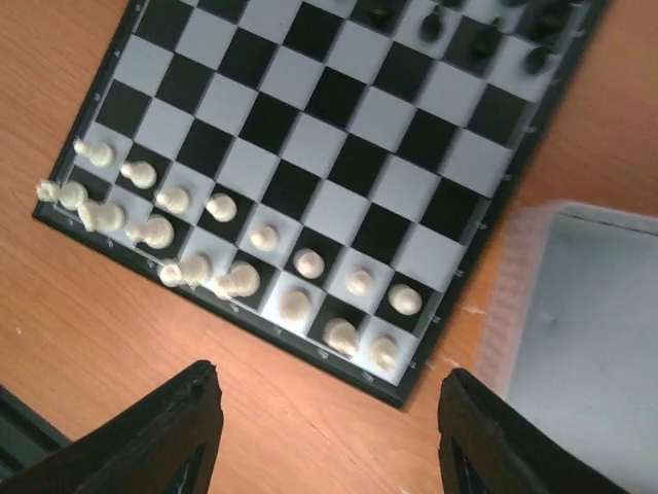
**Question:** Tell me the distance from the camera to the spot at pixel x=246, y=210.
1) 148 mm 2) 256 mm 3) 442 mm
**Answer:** 2

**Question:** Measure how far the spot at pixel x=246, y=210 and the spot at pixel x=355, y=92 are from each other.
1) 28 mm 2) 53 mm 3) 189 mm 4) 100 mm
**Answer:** 4

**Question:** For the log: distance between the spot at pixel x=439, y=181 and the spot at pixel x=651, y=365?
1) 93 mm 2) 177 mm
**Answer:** 2

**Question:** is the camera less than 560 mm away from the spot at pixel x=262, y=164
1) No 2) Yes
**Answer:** 2

